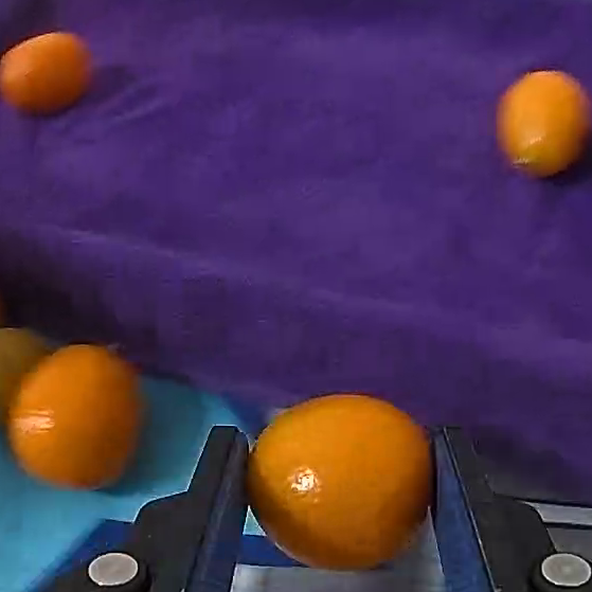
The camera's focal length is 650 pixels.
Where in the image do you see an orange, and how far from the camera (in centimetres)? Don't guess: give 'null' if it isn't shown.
(340, 482), 9.7 centimetres
